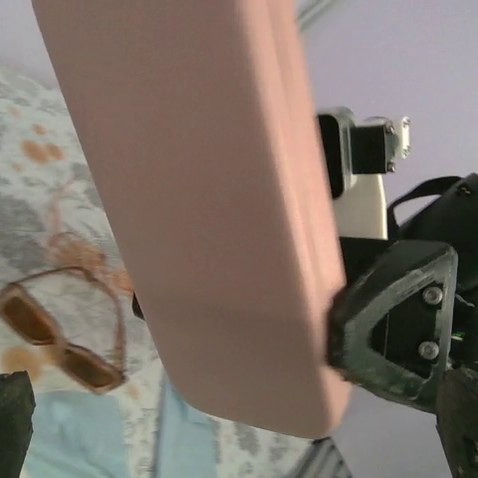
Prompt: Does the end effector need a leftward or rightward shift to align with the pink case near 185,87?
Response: left

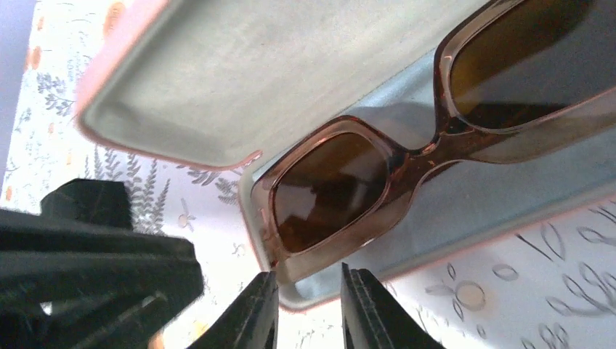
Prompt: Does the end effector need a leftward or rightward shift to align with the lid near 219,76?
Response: left

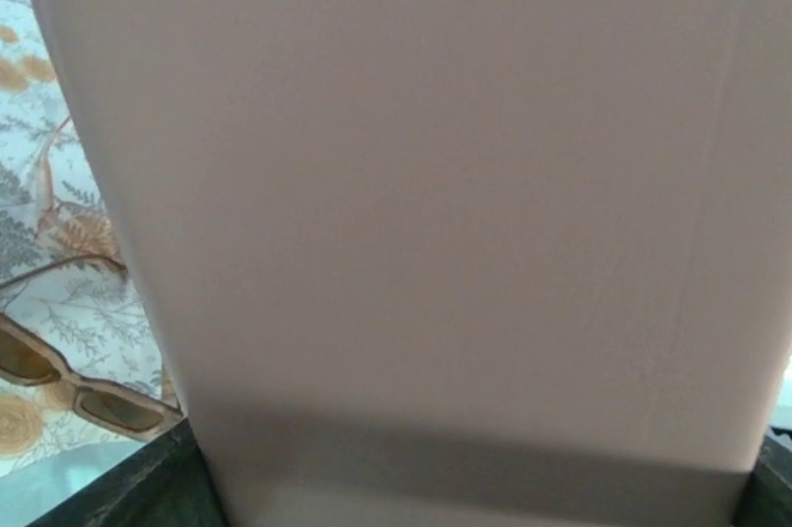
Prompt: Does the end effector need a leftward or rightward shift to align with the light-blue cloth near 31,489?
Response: left

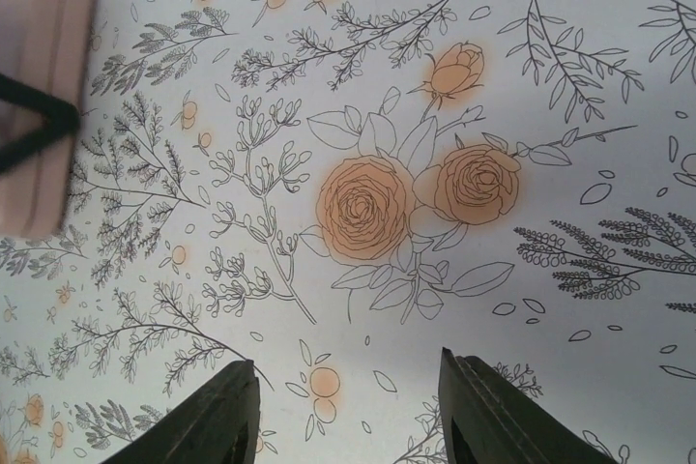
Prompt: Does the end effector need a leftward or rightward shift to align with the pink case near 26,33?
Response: left

